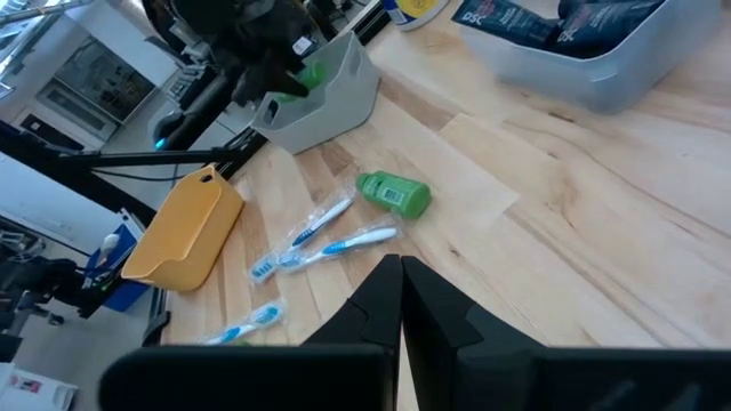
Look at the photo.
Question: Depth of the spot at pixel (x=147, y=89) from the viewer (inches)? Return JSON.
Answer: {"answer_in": 194.8}

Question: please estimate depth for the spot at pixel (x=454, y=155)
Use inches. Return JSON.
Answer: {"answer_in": 15.4}

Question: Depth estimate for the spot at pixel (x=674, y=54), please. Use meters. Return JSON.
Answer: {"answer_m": 0.282}

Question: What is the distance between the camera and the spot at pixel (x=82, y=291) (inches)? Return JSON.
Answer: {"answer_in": 30.8}

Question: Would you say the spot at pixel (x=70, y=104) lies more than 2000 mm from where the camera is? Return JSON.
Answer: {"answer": true}

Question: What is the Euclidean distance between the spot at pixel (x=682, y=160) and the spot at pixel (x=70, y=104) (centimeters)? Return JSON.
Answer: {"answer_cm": 604.2}

